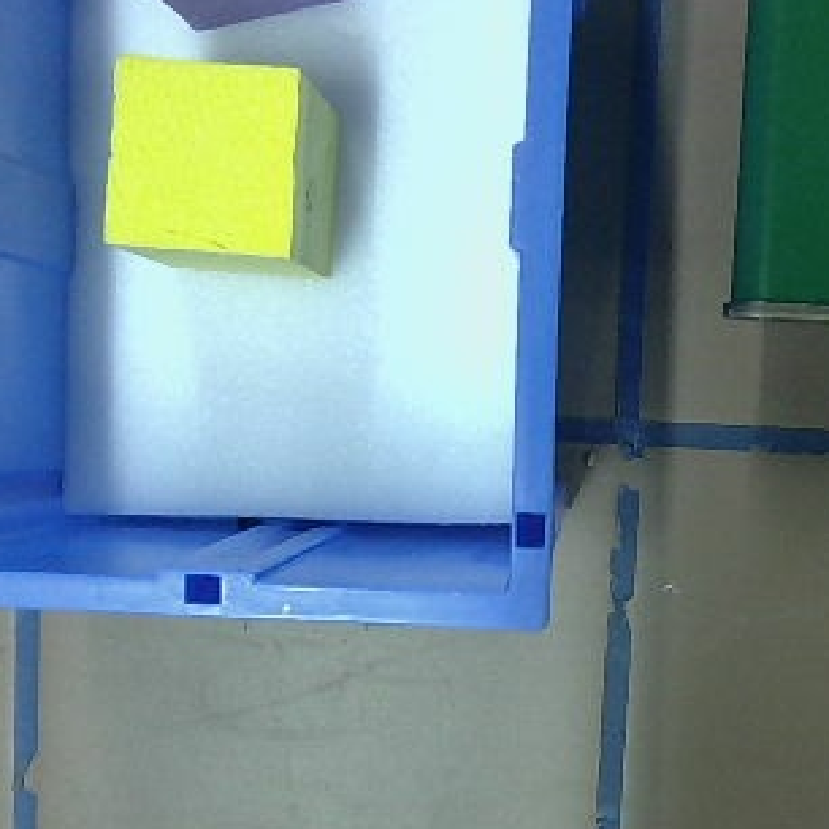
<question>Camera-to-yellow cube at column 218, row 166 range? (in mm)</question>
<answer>About 396 mm</answer>
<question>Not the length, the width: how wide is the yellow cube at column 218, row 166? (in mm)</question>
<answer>About 75 mm</answer>
